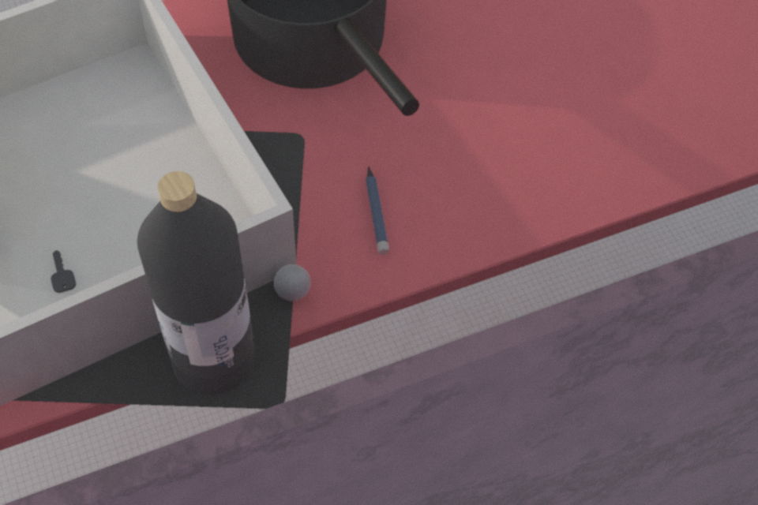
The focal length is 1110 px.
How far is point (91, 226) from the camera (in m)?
1.250
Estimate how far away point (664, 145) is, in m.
1.338
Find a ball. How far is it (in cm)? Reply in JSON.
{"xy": [292, 282], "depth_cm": 117.8}
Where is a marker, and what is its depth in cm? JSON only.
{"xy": [377, 213], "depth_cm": 125.8}
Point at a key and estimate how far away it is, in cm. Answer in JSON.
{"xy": [61, 275], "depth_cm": 121.0}
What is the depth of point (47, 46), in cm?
132.0
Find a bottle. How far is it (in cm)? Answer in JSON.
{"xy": [197, 287], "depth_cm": 96.2}
